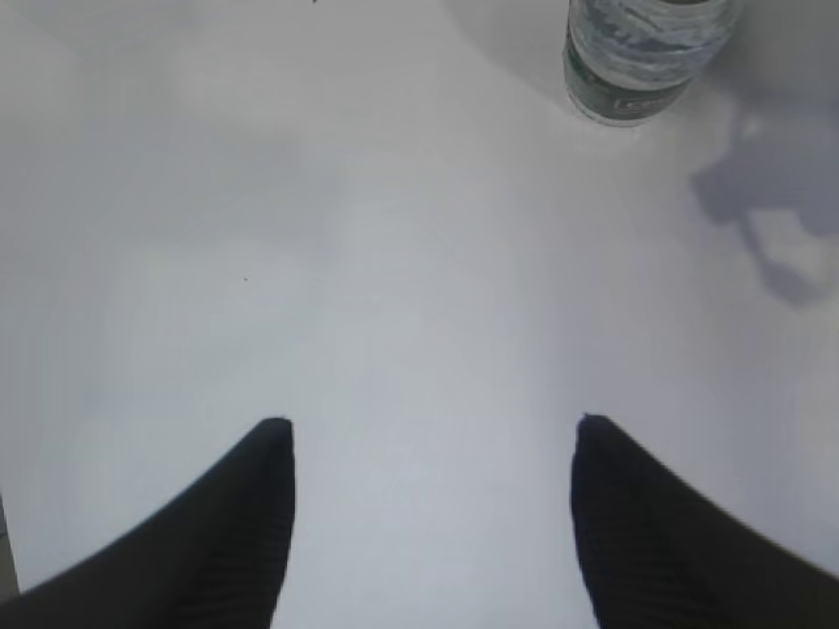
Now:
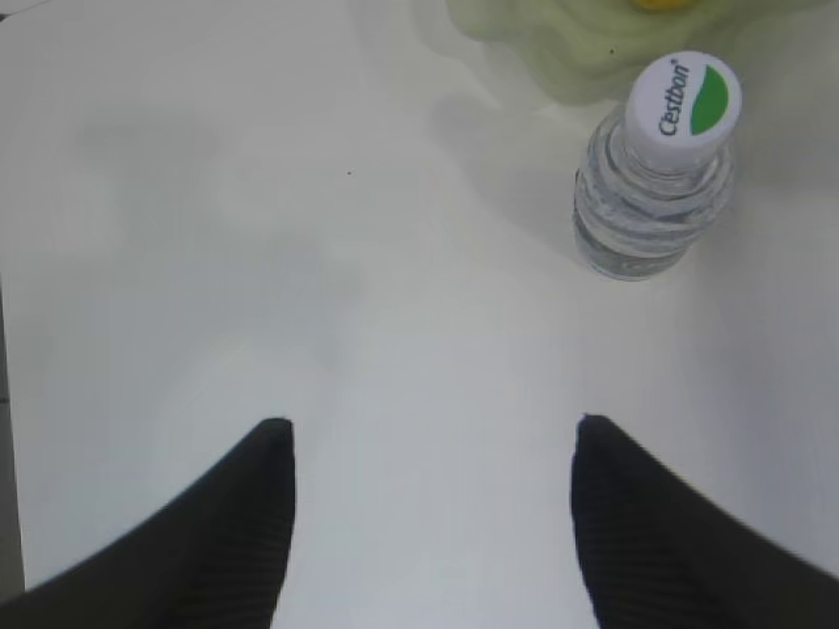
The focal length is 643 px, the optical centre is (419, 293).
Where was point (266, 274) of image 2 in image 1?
[227, 120]
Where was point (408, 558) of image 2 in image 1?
[383, 412]
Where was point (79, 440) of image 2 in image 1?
[38, 298]
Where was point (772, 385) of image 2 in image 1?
[761, 238]
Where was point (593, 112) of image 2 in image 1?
out of view
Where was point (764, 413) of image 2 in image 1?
[750, 266]
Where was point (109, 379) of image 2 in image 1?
[64, 234]
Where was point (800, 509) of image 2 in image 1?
[776, 361]
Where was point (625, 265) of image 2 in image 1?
[618, 104]
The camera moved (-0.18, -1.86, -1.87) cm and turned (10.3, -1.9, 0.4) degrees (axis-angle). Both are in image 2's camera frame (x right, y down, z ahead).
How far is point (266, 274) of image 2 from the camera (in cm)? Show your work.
In image 1: (227, 120)
Lens distortion: small
Corrected for the turn = (227, 120) rotated by (-10.3, 1.9, -0.4) degrees = (255, 242)
Disparity in y = 242 - 274 = -32 px
Pixels from centre = 242 - 293 = -51 px
Depth = (focal length * move down - pixels from centre * move ahead) / disparity = (643 * (-1.86) - (-51) * (-1.87)) / (-32) = (-1195.98 - 95.37) / (-32) = -1291.35 / (-32) = 40.4 cm
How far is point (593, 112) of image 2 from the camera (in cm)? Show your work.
In image 1: out of view, so can't triangulate
Depth: about 37.7 cm
